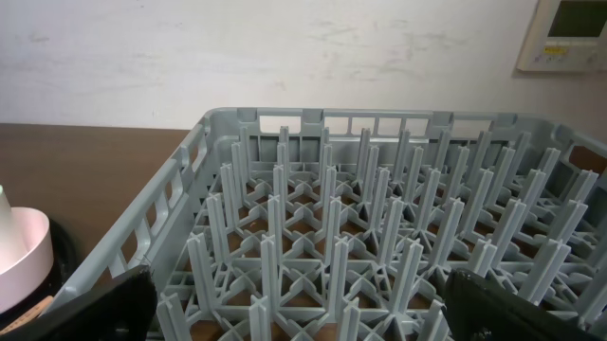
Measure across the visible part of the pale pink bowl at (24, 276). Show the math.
True size: about 9.0 cm
Edge pixels: (21, 300), (36, 209)
Apparent size = sqrt((36 - 21)^2 + (300 - 209)^2) = 92 px
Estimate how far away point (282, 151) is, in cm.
43.1
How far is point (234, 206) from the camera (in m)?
0.358
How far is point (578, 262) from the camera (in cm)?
30.9
